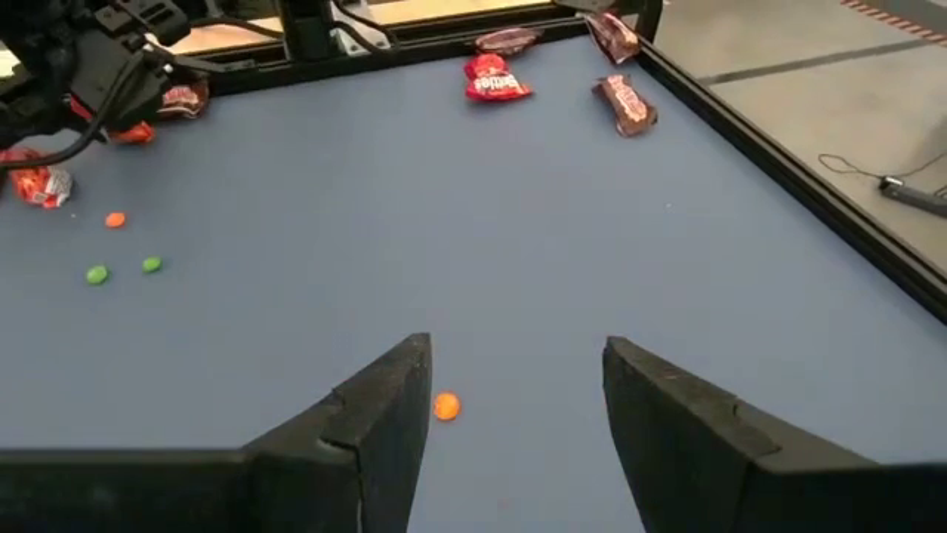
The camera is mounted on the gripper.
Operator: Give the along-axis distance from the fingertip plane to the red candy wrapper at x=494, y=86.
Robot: About 17.1 in
